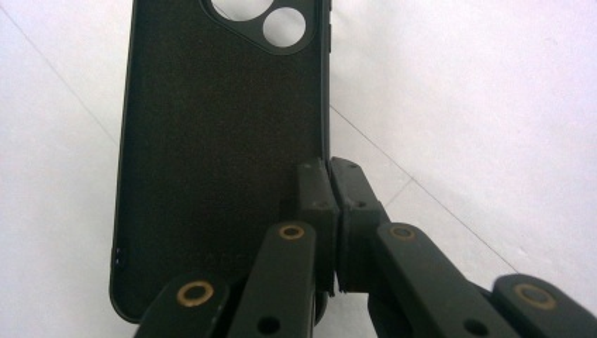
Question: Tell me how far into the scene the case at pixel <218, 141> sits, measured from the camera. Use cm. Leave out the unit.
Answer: 14.6

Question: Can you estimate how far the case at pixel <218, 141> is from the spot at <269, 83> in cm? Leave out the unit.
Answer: 3.9

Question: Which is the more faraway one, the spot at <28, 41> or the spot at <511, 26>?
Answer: spot at <28, 41>

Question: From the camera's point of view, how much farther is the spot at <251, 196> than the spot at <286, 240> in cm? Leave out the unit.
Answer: 7.0

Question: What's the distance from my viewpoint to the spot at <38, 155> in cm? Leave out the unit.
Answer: 16.4

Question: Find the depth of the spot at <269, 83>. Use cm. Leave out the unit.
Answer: 15.4

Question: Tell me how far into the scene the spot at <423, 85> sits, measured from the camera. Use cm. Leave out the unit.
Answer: 15.2

